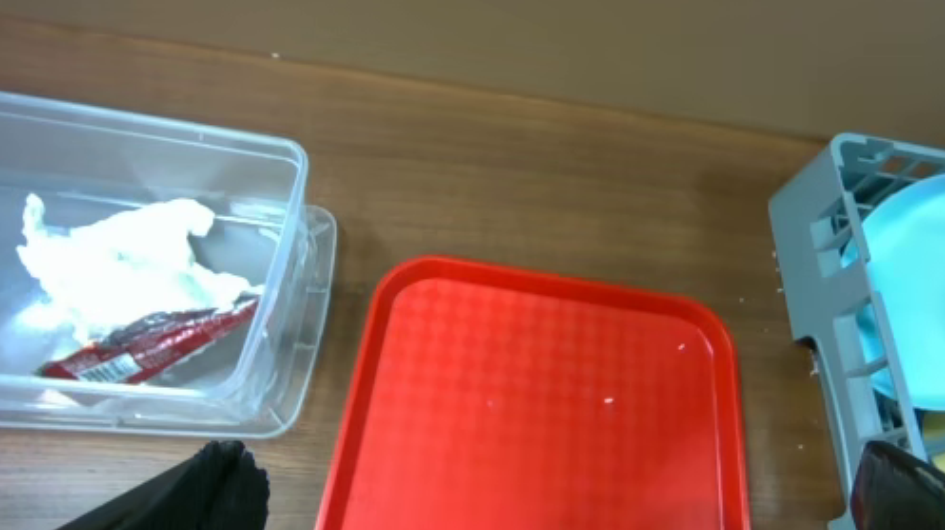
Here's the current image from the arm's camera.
My fingers vs the red wrapper @ (168, 337): how far apart, left to right?
1. 25.0 centimeters to the right
2. 25.0 centimeters to the left
2
In the direction the gripper is pointing, how far off is the red wrapper @ (168, 337)?
1. 47.5 centimeters
2. 25.5 centimeters
2
